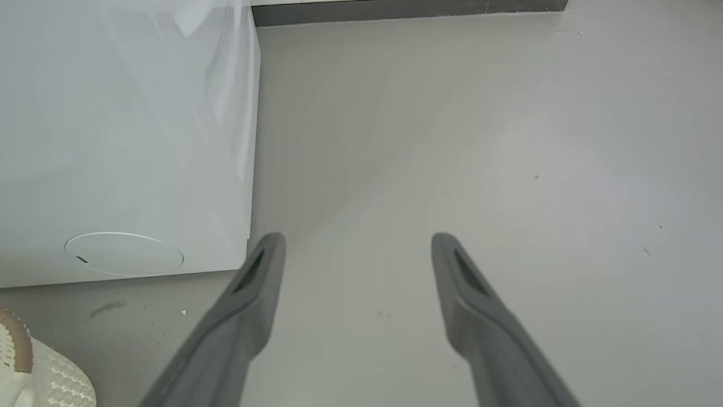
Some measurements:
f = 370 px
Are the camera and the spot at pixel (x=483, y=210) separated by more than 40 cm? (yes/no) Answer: Yes.
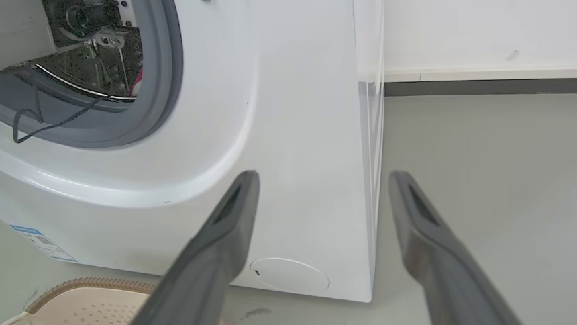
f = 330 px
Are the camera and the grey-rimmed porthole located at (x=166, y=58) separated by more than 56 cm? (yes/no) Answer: No.
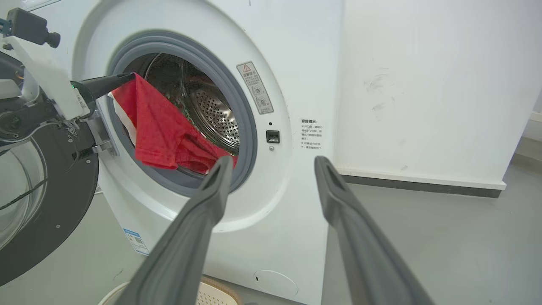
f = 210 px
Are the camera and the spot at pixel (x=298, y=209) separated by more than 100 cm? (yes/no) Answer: No.
